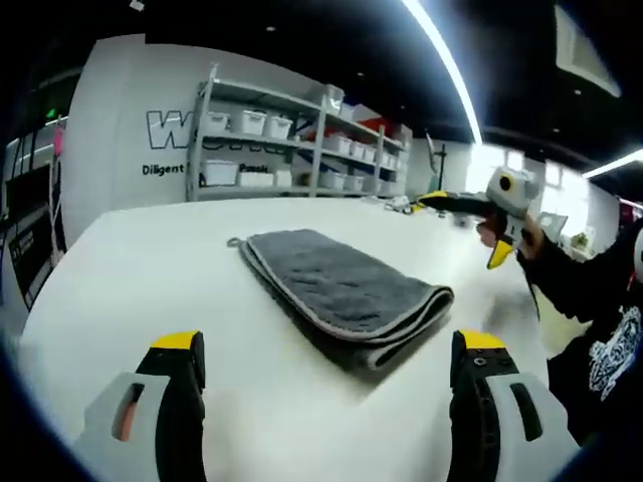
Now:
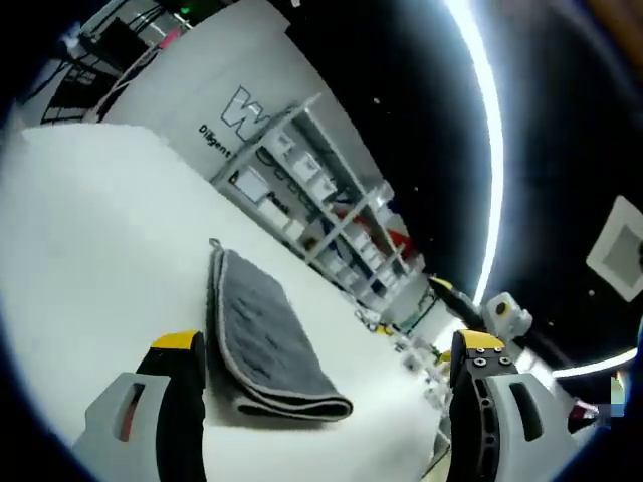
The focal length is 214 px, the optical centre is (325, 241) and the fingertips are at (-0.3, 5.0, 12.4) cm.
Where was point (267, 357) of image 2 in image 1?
[359, 301]
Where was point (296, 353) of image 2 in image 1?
[377, 277]
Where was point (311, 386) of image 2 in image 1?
[408, 297]
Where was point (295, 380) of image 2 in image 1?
[393, 302]
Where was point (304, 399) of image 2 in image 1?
[415, 312]
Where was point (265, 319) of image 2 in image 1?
[328, 270]
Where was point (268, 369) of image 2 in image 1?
[370, 310]
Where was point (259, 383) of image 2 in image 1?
[374, 328]
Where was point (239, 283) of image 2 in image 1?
[281, 257]
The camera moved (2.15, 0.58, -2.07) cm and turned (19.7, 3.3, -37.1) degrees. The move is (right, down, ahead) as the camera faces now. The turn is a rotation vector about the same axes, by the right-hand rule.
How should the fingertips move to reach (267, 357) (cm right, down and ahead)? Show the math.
In image 1: (359, 301)
Lens distortion: too large to triangulate
Depth by eye ≈ 20.8 cm
Right of the camera ≈ -6.5 cm
Down from the camera ≈ 13.1 cm
Offset = (right, down, depth) - fingertips = (-6.5, 13.1, 20.8) - (-0.3, 5.0, 12.4) = (-6.2, 8.1, 8.4) cm
Between the fingers? no
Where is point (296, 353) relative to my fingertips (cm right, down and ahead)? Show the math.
In image 1: (377, 277)
Lens distortion: too large to triangulate
Depth by eye ≈ 26.8 cm
Right of the camera ≈ -4.0 cm
Down from the camera ≈ 15.8 cm
Offset = (right, down, depth) - fingertips = (-4.0, 15.8, 26.8) - (-0.3, 5.0, 12.4) = (-3.7, 10.8, 14.4) cm
Between the fingers? no
